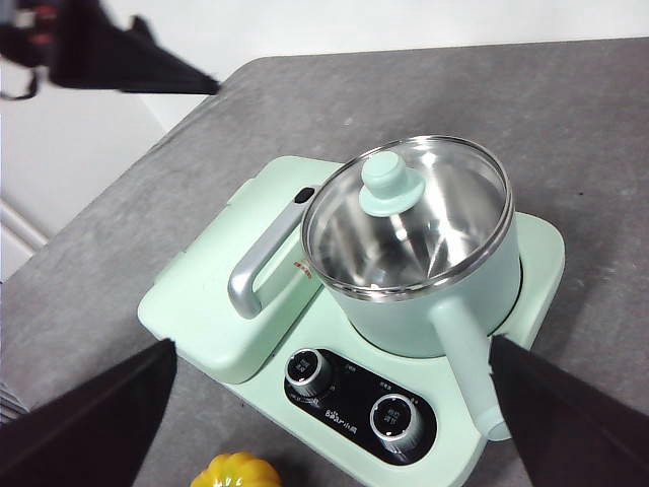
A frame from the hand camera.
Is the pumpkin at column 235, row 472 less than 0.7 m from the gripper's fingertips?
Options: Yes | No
Yes
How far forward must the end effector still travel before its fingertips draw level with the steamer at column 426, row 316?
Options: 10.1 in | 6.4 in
6.4 in
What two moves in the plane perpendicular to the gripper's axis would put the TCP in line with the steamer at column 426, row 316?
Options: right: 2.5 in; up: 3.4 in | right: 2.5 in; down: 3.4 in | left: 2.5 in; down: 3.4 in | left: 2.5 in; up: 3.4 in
right: 2.5 in; down: 3.4 in
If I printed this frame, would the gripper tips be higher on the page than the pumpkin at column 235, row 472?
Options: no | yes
yes
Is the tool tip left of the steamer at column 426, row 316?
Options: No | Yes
Yes
